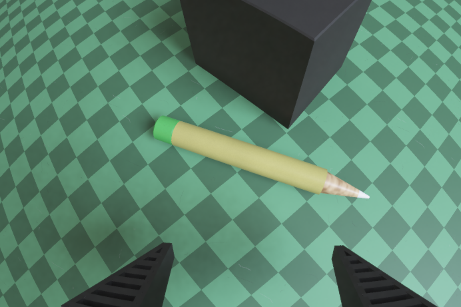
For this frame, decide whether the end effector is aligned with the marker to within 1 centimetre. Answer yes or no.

no

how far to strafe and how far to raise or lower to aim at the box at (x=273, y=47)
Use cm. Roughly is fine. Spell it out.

one centimetre to the right and nine centimetres up

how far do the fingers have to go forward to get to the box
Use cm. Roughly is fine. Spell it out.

four centimetres

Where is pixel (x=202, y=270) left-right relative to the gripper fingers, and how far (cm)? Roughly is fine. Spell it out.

three centimetres to the left

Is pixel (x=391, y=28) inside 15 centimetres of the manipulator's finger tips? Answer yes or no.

no

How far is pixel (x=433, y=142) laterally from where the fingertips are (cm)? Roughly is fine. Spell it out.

fourteen centimetres to the right

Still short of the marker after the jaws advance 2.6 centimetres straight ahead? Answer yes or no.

yes

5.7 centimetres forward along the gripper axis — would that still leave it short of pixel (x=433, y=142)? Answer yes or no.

yes

